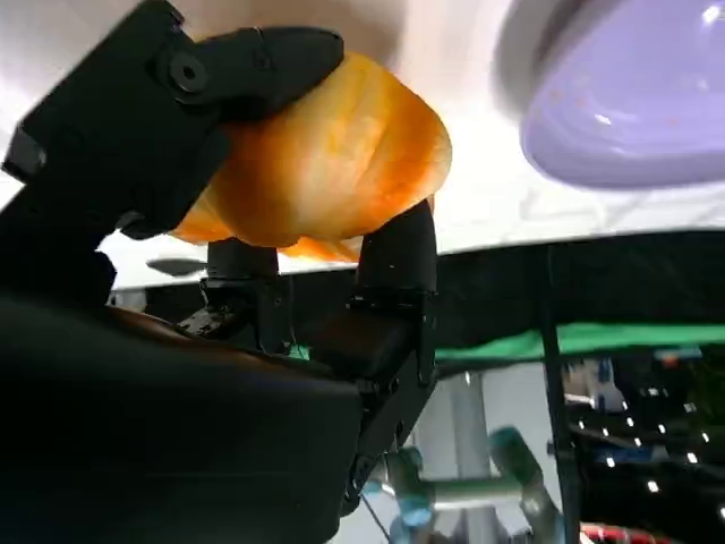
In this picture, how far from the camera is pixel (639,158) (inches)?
8.8 inches
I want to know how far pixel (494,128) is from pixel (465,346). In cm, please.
56.4 centimetres
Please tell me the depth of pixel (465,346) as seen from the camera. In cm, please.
73.5 centimetres
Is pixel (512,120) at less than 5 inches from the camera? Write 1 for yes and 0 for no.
0
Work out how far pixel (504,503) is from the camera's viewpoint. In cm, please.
116.0 centimetres
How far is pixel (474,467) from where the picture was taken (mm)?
1368 millimetres
